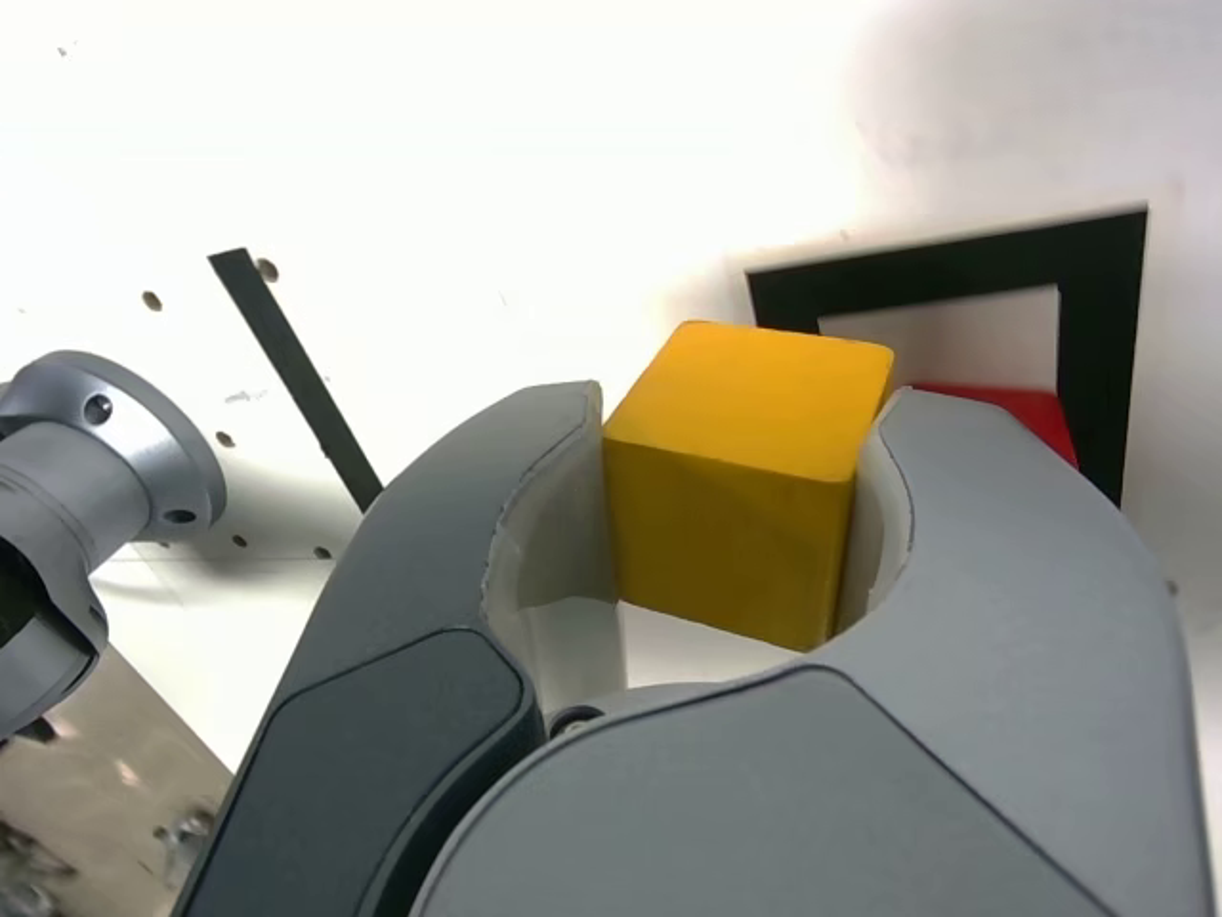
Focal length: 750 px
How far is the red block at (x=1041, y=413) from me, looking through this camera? That's 20.2 centimetres.
